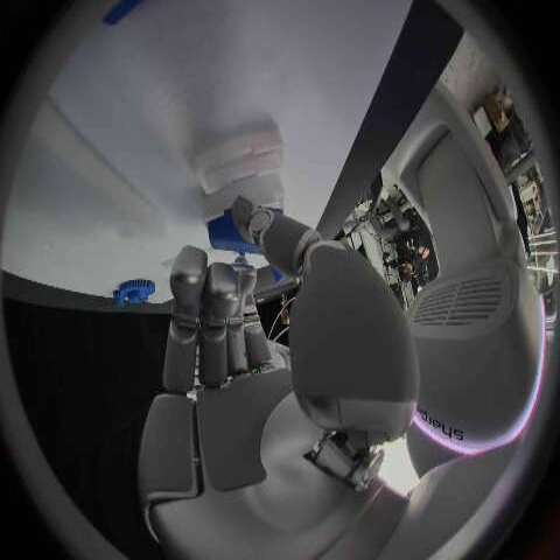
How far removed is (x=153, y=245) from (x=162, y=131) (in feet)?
0.373

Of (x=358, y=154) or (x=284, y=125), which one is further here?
(x=358, y=154)

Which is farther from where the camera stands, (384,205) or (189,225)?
(384,205)

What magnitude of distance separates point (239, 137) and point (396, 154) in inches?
11.83

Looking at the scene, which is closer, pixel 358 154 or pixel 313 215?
pixel 358 154

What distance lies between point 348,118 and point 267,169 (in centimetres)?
6.6

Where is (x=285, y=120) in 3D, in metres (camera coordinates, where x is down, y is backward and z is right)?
(-0.077, -0.077, 0.006)

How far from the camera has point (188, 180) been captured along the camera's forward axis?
9.3 cm

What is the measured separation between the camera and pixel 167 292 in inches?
11.14

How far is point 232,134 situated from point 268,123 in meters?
0.022

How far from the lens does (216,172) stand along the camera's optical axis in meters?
0.091

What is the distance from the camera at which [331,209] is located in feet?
0.666

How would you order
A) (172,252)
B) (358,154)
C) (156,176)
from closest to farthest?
(156,176) → (358,154) → (172,252)

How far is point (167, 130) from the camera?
5.7 cm

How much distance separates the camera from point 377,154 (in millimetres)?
120

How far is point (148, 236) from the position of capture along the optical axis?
12.2 cm

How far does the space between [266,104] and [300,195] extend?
91mm

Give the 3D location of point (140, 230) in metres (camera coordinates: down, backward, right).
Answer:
(-0.036, -0.110, -0.124)

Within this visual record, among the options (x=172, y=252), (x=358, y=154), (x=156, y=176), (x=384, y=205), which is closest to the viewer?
(x=156, y=176)

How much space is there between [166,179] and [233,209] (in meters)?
0.056

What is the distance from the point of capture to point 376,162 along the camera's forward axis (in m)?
0.131

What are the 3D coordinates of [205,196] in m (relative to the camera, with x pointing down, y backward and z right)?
(-0.054, -0.114, -0.057)

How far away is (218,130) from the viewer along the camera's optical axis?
0.071 m
